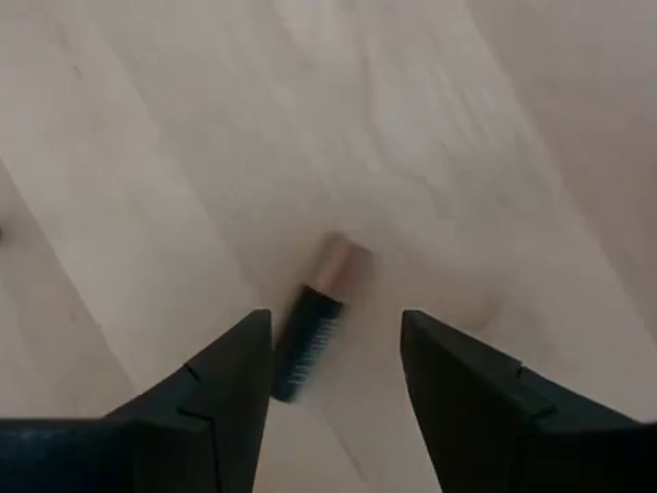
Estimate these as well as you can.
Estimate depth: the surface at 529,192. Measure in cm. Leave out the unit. 12.2
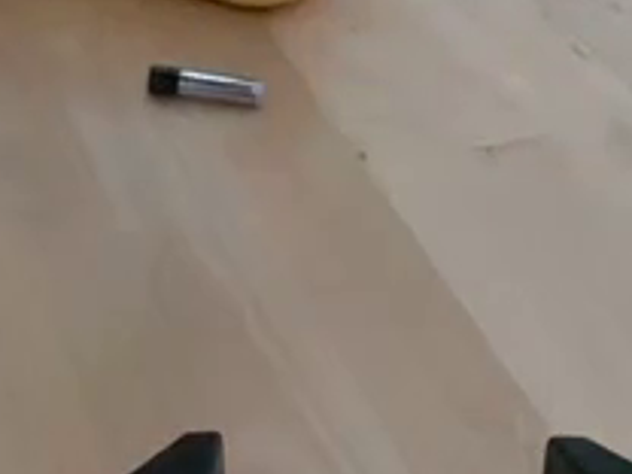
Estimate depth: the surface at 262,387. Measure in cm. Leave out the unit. 27.4
